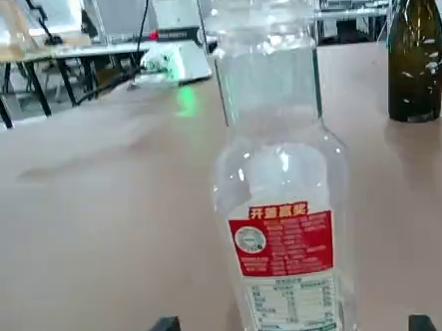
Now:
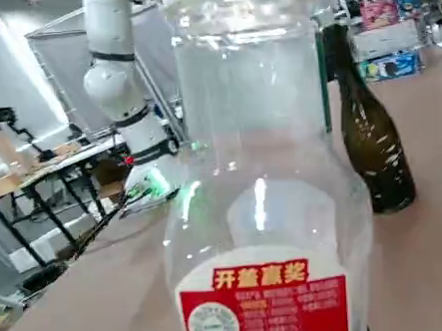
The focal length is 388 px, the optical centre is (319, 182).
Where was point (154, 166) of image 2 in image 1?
[176, 47]
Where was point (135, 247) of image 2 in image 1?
[139, 108]
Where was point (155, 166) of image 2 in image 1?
[177, 47]
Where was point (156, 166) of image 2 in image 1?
[178, 48]
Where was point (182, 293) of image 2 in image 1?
moved
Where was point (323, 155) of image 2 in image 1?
moved
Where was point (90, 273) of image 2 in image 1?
[87, 116]
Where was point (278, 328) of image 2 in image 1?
moved
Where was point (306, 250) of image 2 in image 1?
moved
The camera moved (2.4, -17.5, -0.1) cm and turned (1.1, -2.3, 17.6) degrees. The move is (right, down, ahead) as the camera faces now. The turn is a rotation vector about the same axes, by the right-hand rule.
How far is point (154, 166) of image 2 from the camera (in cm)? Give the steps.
Match in image 1: (176, 47)
Lens distortion: small
Corrected for the turn = (176, 47) rotated by (-1.1, 2.3, -17.6) degrees = (162, 103)
Parallax in y = 103 - 166 = -63 px
Pixels from centre = 103 - 182 = -79 px
Depth = (focal length × move down - pixels from centre × move ahead) / parallax = (388 × (-17.5) - (-79) × (-0.1)) / (-63) = (-6790 - 7.9) / (-63) = -6797.9 / (-63) = 107.9 cm
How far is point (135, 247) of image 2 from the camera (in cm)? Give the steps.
Match in image 1: (139, 108)
Lens distortion: small
Corrected for the turn = (139, 108) rotated by (-1.1, 2.3, -17.6) degrees = (145, 171)
Parallax in y = 171 - 247 = -76 px
Pixels from centre = 171 - 182 = -11 px
Depth = (focal length × move down - pixels from centre × move ahead) / parallax = (388 × (-17.5) - (-11) × (-0.1)) / (-76) = (-6790 - 1.1) / (-76) = -6791.1 / (-76) = 89.4 cm
